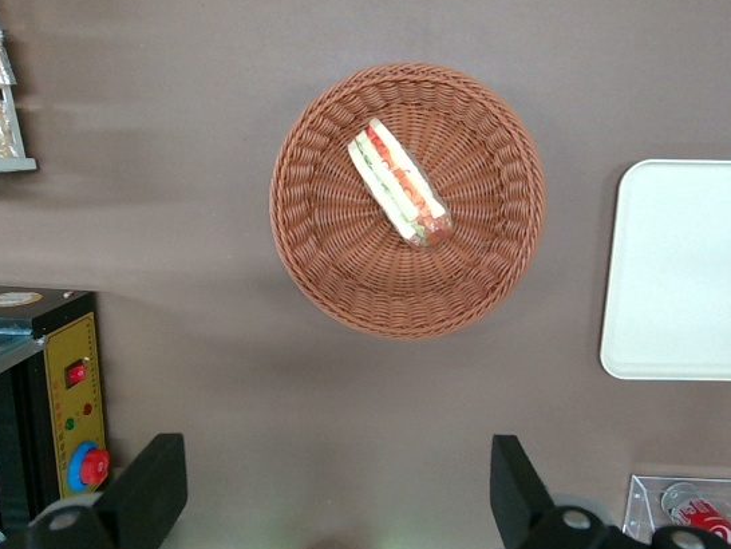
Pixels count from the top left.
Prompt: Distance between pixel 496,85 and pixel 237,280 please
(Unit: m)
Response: It comes to 0.377 m.

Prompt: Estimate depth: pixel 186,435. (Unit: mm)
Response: I'd estimate 693 mm.

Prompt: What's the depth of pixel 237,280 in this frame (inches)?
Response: That's 25.2 in.

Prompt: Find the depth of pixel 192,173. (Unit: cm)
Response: I'd say 61.4 cm.

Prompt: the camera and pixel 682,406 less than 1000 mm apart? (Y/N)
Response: Y

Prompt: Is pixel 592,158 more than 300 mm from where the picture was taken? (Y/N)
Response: Y

